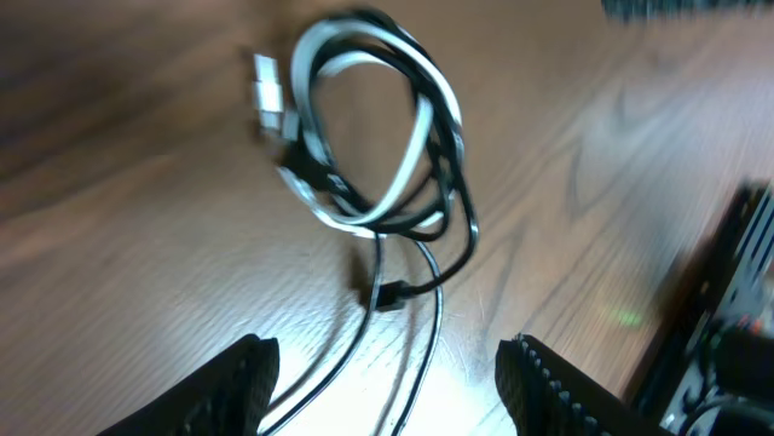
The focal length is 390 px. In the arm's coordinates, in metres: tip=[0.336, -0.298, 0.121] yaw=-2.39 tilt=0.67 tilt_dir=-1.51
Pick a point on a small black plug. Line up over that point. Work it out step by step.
Small black plug: pixel (393, 291)
Going straight down, the gripper lands at: (279, 289)
Error right in the image ≈ 0.067 m
Error up in the image ≈ -0.004 m
Image right, in the arm's axes = (cos(yaw), sin(yaw)) = (cos(-2.39), sin(-2.39)) = (-0.731, -0.683)
Image up, in the arm's axes = (-sin(yaw), cos(yaw)) = (0.683, -0.731)
Move = error right · image right + error up · image up = 0.067 · (-0.731, -0.683) + (-0.004) · (0.683, -0.731) = (-0.052, -0.043) m
Goal = tip + move = (0.336, -0.298) + (-0.052, -0.043) = (0.284, -0.341) m
Distance to move = √((-0.052)² + (-0.043)²) = 0.067 m
Lined up already (within 0.02 m)? 0.067 ≥ 0.02, so no
